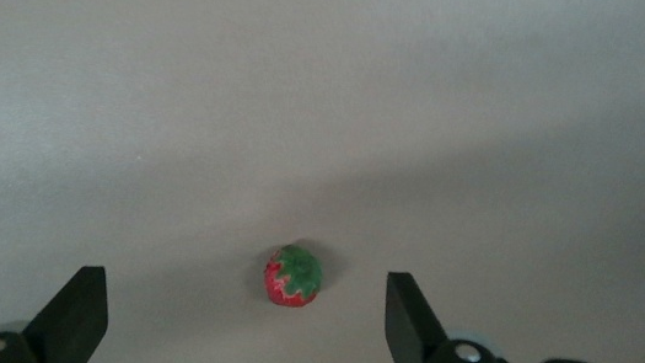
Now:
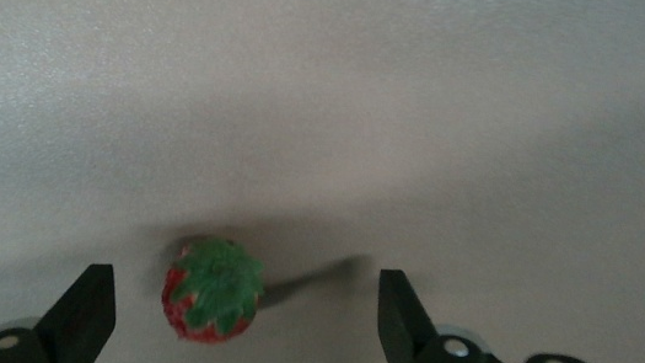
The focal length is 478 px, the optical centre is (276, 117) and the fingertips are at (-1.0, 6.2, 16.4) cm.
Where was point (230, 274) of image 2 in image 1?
[307, 265]
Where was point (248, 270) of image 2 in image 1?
[316, 264]
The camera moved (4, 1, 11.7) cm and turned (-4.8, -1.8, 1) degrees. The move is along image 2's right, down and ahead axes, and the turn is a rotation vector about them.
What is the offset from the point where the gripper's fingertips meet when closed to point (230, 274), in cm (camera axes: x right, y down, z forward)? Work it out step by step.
In image 1: (307, 265)
Lens distortion: small
Corrected for the turn = (307, 265) rotated by (4.8, 1.8, -1) degrees = (323, 222)
Parallax in x = 323 - 230 = 93 px
Pixels from centre = 323 - 276 = 47 px
Depth = (focal length * move right - pixels from centre * move ahead) / parallax = (478 * 4 - 47 * 11.7) / 93 = (1912 - 549.9) / 93 = 1362.1 / 93 = 14.6 cm
Right of the camera = (x - centre x) * depth / focal length = (230 - 276) * 14.6 / 478 = -1.4 cm
Down from the camera = (y - centre y) * depth / focal length = (274 - 117) * 14.6 / 478 = 4.8 cm
From the fingertips = (right, down, depth) - fingertips = (-1.4, 4.8, 14.6) - (-1.0, 6.2, 16.4) = (-0.4, -1.4, -1.8) cm
Between the fingers? maybe
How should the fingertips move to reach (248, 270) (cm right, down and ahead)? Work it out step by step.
In image 1: (316, 264)
Lens distortion: small
Corrected for the turn = (316, 264) rotated by (4.8, 1.8, -1) degrees = (332, 221)
Parallax in x = 332 - 248 = 84 px
Pixels from centre = 332 - 276 = 56 px
Depth = (focal length * move right - pixels from centre * move ahead) / parallax = (478 * 4 - 56 * 11.7) / 84 = (1912 - 655.2) / 84 = 1256.8 / 84 = 15.0 cm
Right of the camera = (x - centre x) * depth / focal length = (248 - 276) * 15.0 / 478 = -0.9 cm
Down from the camera = (y - centre y) * depth / focal length = (270 - 117) * 15.0 / 478 = 4.8 cm
From the fingertips = (right, down, depth) - fingertips = (-0.9, 4.8, 15.0) - (-1.0, 6.2, 16.4) = (0.1, -1.4, -1.4) cm
Between the fingers? maybe
